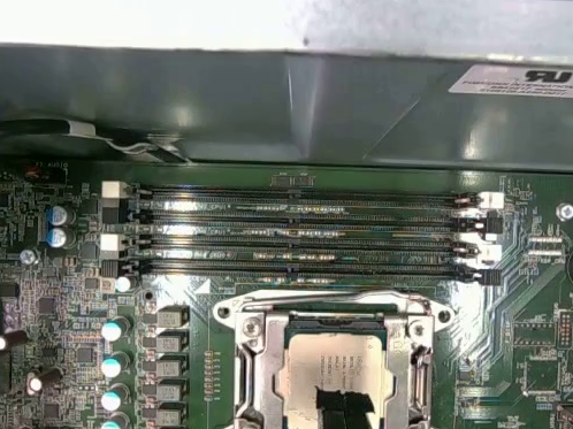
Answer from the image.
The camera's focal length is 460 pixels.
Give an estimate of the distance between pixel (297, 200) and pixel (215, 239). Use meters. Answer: 0.038 meters.
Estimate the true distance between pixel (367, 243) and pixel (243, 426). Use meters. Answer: 0.094 meters.
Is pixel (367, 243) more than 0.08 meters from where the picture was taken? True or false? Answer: True.
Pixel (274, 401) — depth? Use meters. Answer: 0.188 meters.
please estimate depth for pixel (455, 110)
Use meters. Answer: 0.106 meters.
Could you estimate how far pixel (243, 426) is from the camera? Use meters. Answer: 0.191 meters.
